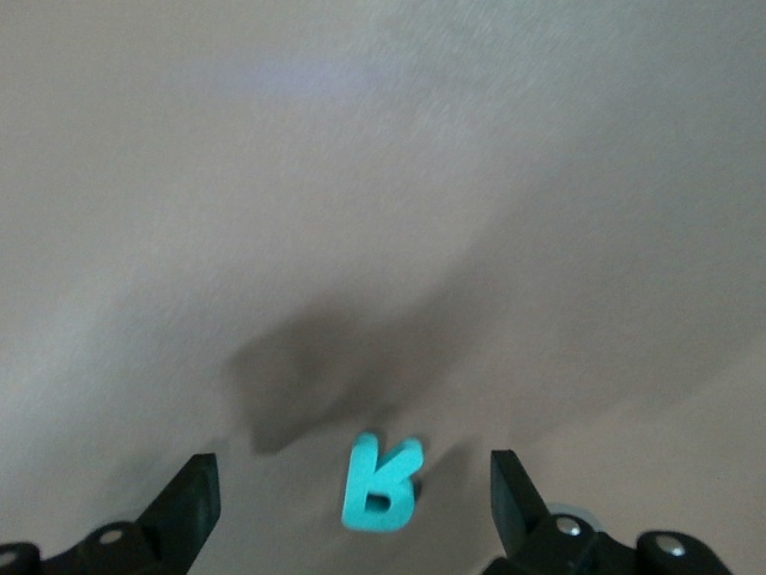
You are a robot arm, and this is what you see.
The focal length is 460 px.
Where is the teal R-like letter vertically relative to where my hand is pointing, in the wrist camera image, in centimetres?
Down by 0.9 centimeters.
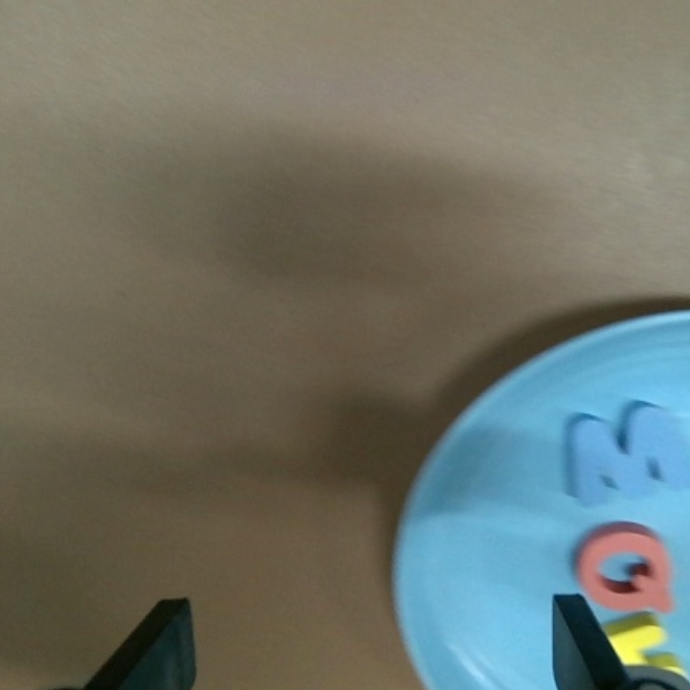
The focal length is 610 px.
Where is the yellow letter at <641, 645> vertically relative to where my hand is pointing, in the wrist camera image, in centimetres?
Down by 4.5 centimeters.
